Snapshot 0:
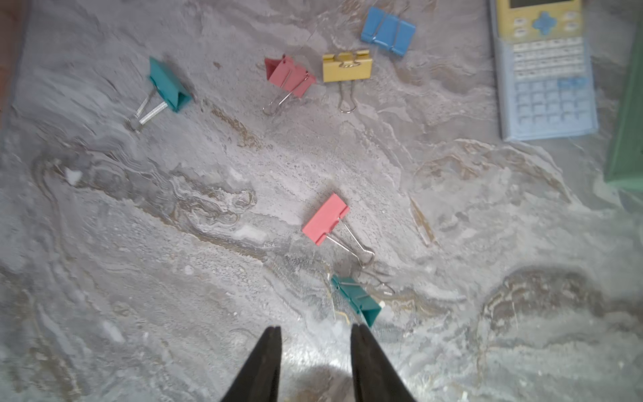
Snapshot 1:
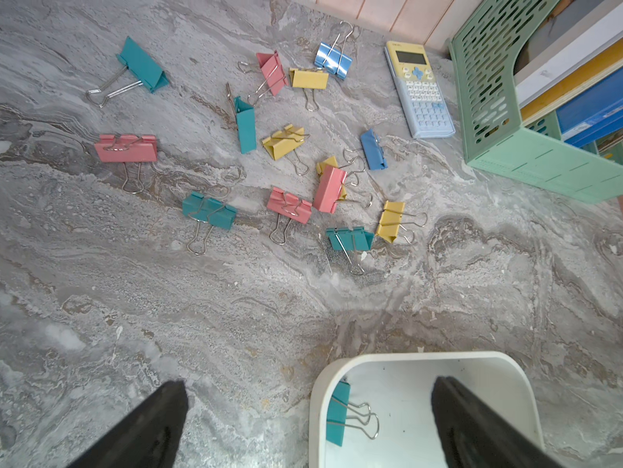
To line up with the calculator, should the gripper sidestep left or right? Right.
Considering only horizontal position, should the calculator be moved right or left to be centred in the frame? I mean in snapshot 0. Left.
